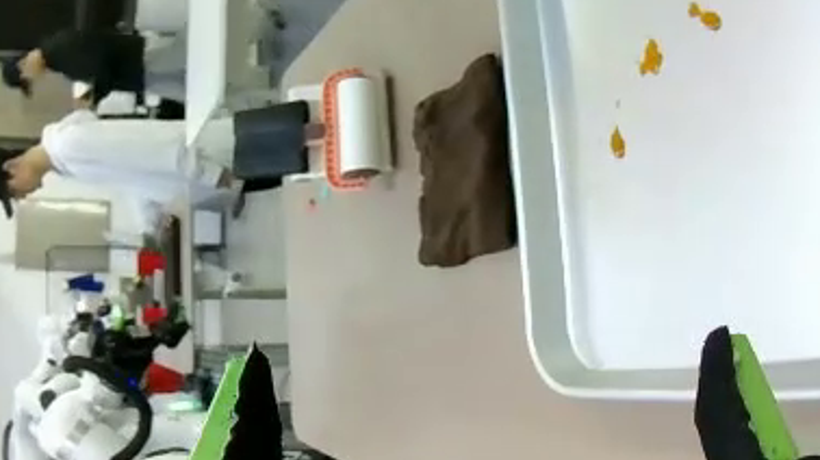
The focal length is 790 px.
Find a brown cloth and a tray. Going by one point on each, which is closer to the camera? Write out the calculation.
Brown cloth: pixel (458, 120), depth ≈ 67.5 cm
Tray: pixel (742, 215), depth ≈ 37.7 cm
Depths: 37.7 < 67.5
Closer: tray
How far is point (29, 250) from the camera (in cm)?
578.1
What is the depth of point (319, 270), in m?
1.084
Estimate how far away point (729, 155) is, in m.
0.390
